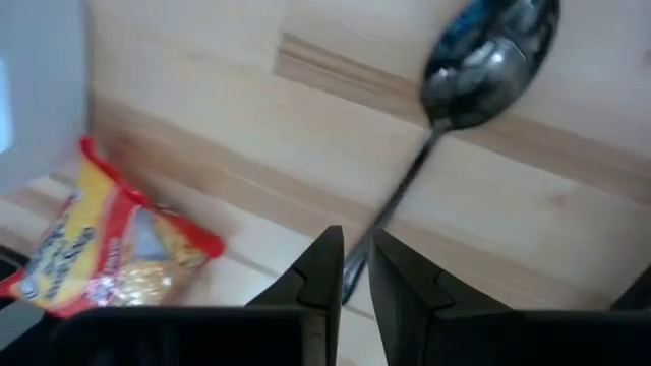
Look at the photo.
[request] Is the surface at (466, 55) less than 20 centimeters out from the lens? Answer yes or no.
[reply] Yes
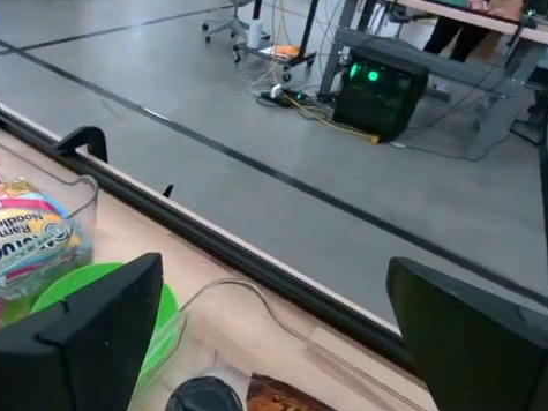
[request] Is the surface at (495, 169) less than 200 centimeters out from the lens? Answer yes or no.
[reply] No
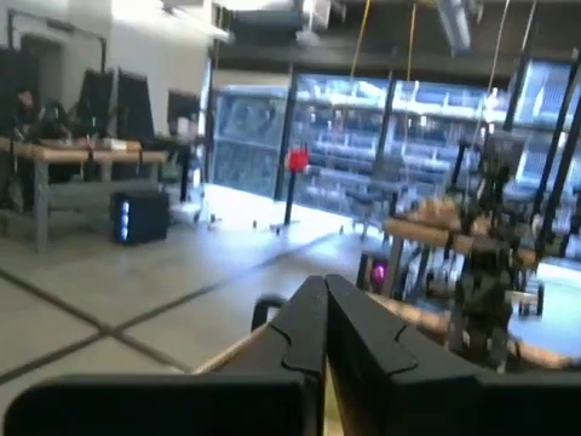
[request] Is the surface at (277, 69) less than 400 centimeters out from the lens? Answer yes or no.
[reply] No
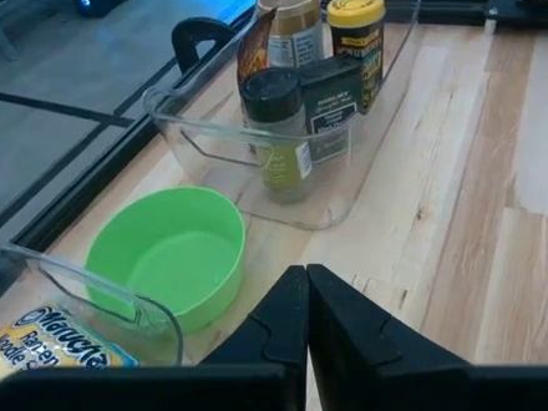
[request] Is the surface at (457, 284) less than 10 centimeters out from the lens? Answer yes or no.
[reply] No
